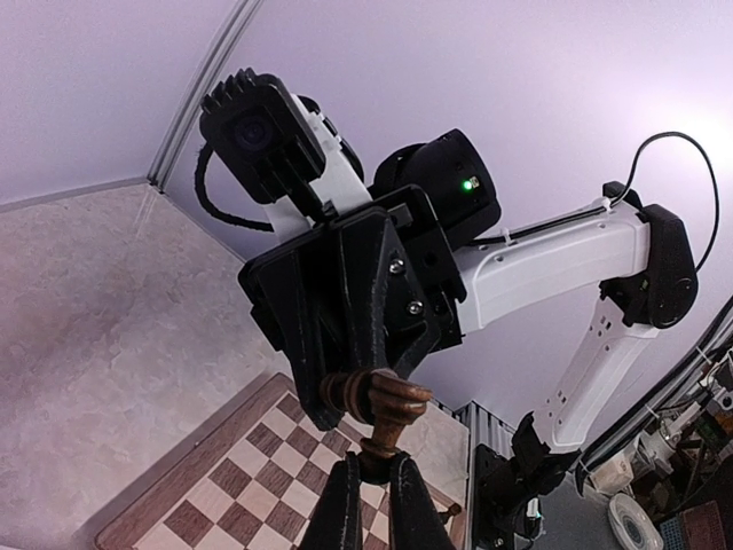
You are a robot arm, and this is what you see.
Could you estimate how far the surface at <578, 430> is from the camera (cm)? 40.5
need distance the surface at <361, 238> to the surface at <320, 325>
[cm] 3.6
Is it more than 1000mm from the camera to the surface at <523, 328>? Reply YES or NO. NO
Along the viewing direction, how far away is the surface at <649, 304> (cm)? 30.7
